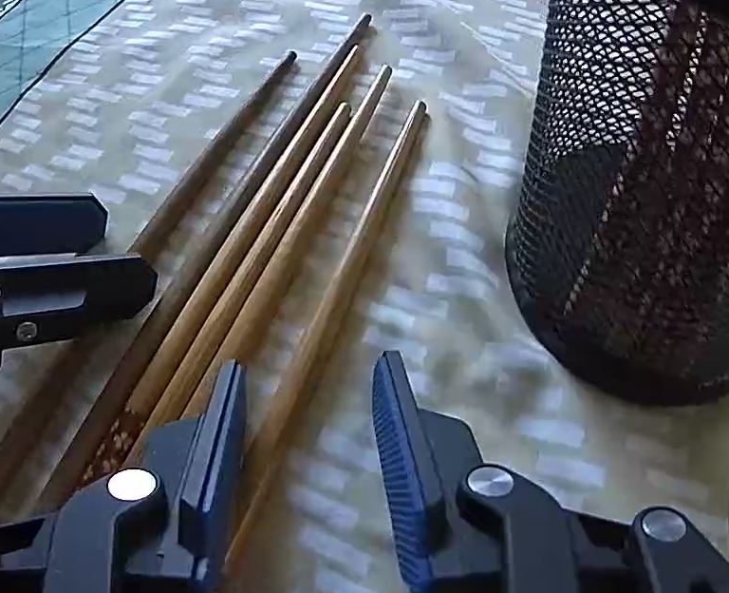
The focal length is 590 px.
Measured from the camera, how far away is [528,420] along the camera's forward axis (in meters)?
0.123

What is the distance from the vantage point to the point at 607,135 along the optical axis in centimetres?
8.7

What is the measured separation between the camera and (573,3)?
3.18 inches

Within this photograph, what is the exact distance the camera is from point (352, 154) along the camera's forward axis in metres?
0.171

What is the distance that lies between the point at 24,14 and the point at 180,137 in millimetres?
168

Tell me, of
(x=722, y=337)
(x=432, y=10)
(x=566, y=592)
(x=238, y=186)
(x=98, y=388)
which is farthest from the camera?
(x=432, y=10)

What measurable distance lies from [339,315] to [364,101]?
0.250 ft

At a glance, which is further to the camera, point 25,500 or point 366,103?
point 366,103

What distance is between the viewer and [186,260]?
0.495 feet

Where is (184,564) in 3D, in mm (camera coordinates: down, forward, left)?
(36, 68, 22)

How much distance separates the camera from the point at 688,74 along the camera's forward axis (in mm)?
67

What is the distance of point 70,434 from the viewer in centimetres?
12.7

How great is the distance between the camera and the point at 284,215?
0.511ft

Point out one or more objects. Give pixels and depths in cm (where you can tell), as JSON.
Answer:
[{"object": "loose chopsticks", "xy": [283, 222], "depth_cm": 15.5}, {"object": "black mesh holder", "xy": [719, 184]}]

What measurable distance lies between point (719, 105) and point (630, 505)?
8.1 cm

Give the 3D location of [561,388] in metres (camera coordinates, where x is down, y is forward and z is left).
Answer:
(0.021, 0.126, -0.045)

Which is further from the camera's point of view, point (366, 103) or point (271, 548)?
point (366, 103)

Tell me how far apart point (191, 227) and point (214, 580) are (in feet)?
0.362
